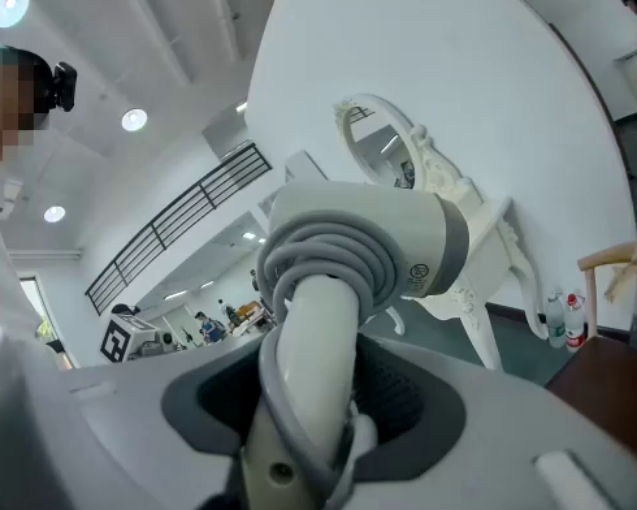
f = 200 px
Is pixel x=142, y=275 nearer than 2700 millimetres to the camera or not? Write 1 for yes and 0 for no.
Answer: 0
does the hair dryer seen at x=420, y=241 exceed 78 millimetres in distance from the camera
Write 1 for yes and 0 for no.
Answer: 1
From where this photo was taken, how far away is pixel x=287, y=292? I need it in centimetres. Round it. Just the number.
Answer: 11
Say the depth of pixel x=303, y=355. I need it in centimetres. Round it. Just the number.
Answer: 8
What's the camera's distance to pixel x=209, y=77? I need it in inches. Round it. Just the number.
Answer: 139
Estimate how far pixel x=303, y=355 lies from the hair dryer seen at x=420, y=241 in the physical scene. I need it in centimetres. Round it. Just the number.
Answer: 9
